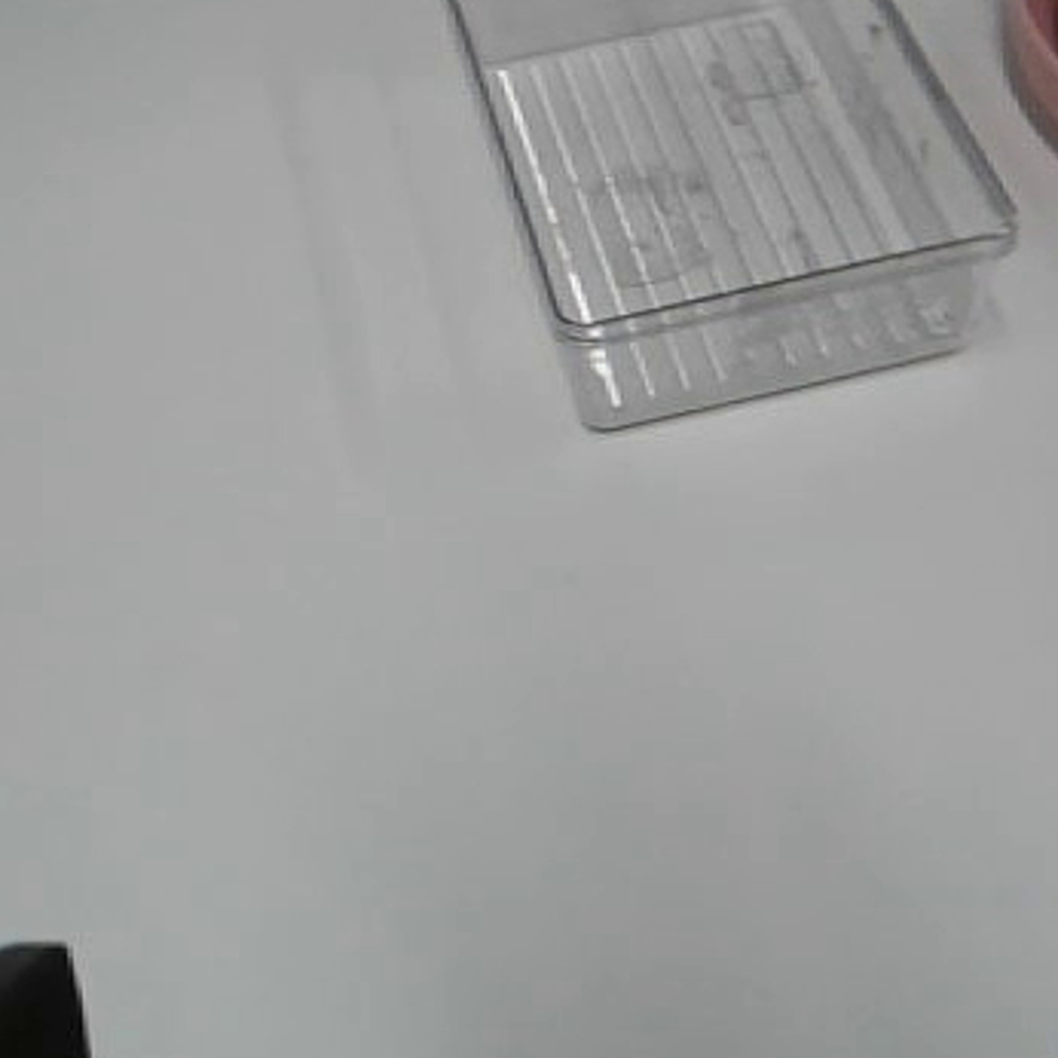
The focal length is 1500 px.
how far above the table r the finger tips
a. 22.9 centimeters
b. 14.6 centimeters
a
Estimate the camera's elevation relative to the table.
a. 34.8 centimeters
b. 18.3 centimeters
a
